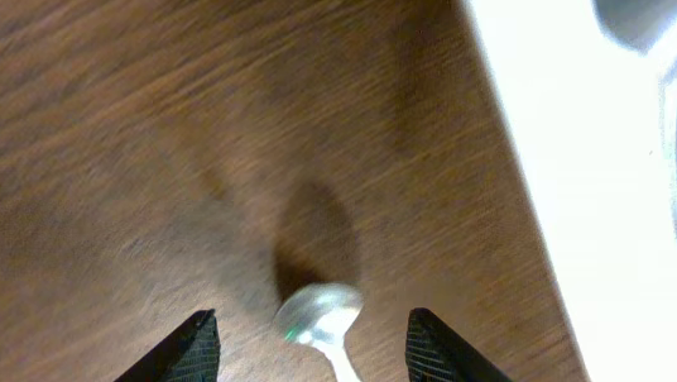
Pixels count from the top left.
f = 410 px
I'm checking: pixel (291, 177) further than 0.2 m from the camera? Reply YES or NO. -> NO
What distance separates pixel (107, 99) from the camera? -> 0.096 m
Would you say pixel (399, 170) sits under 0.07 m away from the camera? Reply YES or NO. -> NO
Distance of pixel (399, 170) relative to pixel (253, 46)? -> 0.054 m
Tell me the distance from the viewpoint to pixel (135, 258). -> 0.113 m
